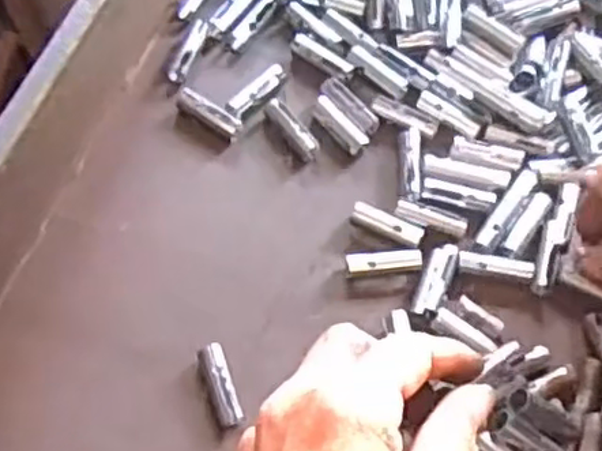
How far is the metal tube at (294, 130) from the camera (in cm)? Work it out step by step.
Endpoints: (269, 100), (314, 160)
Physical size ≈ 4.0 cm
Size in the image = sqrt((314 - 269)^2 + (160 - 100)^2) = 75 px
Focal length ≈ 830 px
Distance from the camera = focal length * physical size / size in the image = 830 * 4.0 / 75 = 44.3 cm
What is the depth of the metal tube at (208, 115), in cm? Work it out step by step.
Endpoints: (176, 94), (239, 135)
Physical size ≈ 4.0 cm
Size in the image = sqrt((239 - 176)^2 + (135 - 94)^2) = 75 px
Distance from the camera = focal length * physical size / size in the image = 830 * 4.0 / 75 = 44.3 cm
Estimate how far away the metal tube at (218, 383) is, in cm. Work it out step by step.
Endpoints: (205, 344), (233, 431)
Physical size ≈ 4.2 cm
Size in the image = sqrt((233 - 205)^2 + (431 - 344)^2) = 91 px
Distance from the camera = focal length * physical size / size in the image = 830 * 4.2 / 91 = 38.3 cm
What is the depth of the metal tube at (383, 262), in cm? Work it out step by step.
Endpoints: (345, 266), (423, 260)
Physical size ≈ 3.8 cm
Size in the image = sqrt((423 - 345)^2 + (266 - 260)^2) = 78 px
Distance from the camera = focal length * physical size / size in the image = 830 * 3.8 / 78 = 40.4 cm
